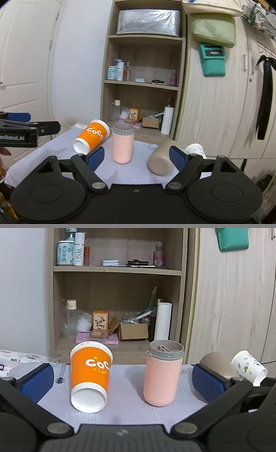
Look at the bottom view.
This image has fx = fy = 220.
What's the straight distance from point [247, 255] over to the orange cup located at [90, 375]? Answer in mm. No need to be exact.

692 millimetres

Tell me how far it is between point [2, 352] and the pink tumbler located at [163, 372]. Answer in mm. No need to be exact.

854 millimetres

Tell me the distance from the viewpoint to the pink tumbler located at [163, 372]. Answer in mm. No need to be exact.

347 millimetres

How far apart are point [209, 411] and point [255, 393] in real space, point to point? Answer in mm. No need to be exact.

31 millimetres

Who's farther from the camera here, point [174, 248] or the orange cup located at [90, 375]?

point [174, 248]

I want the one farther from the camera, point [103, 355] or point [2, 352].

point [2, 352]

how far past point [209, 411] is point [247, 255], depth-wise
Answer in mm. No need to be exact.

609 millimetres

